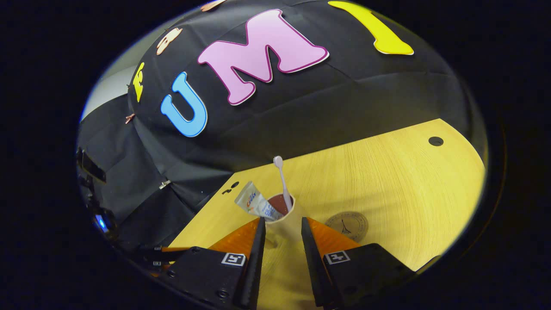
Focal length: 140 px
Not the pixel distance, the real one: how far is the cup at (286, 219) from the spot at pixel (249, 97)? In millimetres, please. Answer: 407 mm
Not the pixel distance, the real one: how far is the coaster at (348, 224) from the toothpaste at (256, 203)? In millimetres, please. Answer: 172 mm
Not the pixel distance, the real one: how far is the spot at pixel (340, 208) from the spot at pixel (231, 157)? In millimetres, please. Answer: 552 mm
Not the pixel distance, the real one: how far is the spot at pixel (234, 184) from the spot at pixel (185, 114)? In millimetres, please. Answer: 473 mm
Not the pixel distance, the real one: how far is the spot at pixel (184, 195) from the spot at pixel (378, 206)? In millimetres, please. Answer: 1191 mm
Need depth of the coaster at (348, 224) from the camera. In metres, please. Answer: 0.202 m
